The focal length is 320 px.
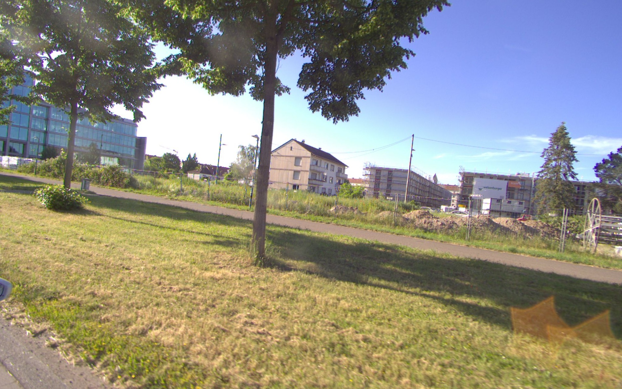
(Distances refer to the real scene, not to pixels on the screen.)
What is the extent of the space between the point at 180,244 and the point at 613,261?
15460mm

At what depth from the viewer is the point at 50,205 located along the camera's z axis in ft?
37.6

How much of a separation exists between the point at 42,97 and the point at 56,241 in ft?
28.9

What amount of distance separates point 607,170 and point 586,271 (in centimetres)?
6329

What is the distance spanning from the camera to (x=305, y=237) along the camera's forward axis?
36.0ft

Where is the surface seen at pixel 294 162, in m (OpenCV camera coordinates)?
(-3.73, -8.34, 67.58)

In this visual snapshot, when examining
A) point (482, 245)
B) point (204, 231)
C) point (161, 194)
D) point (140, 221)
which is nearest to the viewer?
point (204, 231)

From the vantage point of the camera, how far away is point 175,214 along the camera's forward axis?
14.4 meters

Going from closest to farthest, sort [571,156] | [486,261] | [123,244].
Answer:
[123,244]
[486,261]
[571,156]

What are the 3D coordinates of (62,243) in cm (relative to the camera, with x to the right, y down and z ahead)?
(-530, 82, 678)

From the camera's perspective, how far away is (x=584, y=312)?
5.61 metres

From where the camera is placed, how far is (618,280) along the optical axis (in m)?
9.14

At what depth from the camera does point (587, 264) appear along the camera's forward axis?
11.4 metres

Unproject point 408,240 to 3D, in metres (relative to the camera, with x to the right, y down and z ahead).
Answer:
(4.12, 1.52, 13.64)

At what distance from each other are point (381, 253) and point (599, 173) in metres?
69.7

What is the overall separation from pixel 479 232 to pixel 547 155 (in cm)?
5843

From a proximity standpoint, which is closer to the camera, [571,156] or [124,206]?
[124,206]

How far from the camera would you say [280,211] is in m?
20.6

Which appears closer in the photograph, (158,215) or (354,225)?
(158,215)

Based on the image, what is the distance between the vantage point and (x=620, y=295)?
272 inches

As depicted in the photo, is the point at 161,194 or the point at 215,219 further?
the point at 161,194

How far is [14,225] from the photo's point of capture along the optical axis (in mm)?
8055

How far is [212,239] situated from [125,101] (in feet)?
22.7
